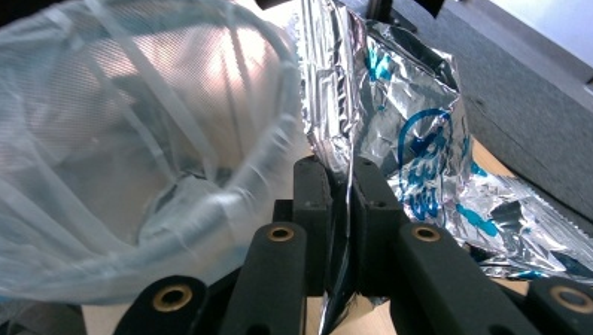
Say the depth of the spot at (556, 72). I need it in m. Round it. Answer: 1.45m
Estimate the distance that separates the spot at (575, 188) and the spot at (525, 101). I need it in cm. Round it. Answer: 42cm
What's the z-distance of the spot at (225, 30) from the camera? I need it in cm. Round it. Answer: 28cm
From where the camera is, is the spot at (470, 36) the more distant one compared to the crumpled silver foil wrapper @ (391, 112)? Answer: Yes
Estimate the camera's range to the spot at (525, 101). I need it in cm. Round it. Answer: 135cm
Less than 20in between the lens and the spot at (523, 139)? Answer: No
